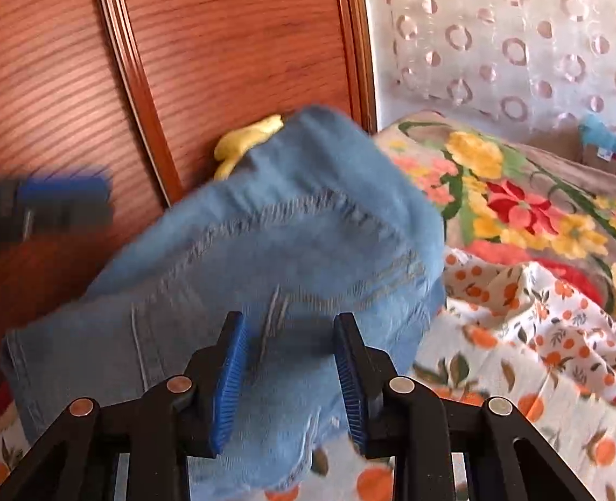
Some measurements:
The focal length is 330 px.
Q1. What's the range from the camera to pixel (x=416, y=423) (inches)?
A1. 2.4 inches

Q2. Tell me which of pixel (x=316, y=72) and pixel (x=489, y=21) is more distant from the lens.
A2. pixel (x=489, y=21)

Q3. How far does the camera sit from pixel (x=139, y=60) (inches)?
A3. 18.6 inches

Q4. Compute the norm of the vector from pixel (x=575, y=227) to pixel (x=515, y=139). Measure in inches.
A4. 36.0 inches

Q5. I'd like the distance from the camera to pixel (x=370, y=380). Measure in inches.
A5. 3.1 inches

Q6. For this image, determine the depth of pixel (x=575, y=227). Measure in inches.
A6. 24.9 inches

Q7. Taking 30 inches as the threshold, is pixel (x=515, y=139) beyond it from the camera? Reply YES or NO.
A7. YES

